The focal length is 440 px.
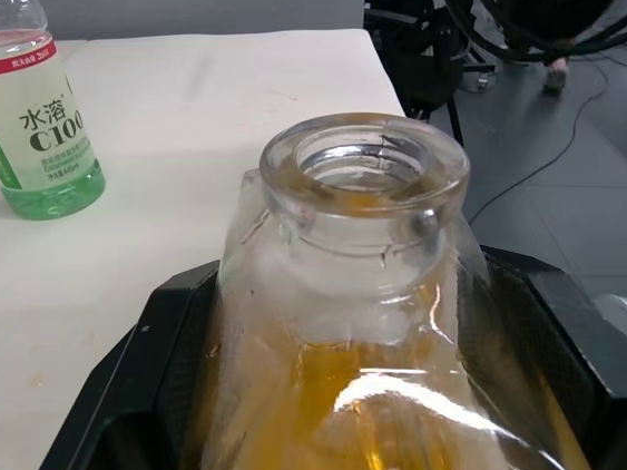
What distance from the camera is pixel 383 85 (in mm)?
450

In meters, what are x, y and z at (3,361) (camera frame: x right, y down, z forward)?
(-0.144, 0.059, 0.200)

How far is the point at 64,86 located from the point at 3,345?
6.00 inches

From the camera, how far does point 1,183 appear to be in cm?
26.9

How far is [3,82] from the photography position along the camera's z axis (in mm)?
233

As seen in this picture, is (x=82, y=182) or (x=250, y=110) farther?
(x=250, y=110)

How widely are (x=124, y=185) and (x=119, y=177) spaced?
0.041ft

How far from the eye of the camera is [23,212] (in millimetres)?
278

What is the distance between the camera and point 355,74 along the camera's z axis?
477 millimetres

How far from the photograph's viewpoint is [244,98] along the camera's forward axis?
0.43 m

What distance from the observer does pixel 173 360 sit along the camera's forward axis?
0.06 m

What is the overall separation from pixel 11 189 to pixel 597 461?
12.40 inches

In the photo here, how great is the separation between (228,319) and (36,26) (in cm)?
25.0

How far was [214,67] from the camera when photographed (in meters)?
0.50

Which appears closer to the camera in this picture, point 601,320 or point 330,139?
point 601,320

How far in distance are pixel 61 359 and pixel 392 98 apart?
1.150ft

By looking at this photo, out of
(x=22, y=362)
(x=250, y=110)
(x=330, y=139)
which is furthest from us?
(x=250, y=110)

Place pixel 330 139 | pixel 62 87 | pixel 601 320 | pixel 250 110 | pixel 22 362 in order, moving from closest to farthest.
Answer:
1. pixel 601 320
2. pixel 330 139
3. pixel 22 362
4. pixel 62 87
5. pixel 250 110

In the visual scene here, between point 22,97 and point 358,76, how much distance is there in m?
0.33

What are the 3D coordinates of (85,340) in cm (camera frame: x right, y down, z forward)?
(-11.0, 5.0, 20.8)

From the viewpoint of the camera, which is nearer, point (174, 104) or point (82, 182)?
point (82, 182)

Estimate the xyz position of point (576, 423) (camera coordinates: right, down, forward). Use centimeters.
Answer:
(3.8, 2.7, 6.4)

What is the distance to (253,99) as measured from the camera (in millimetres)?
429
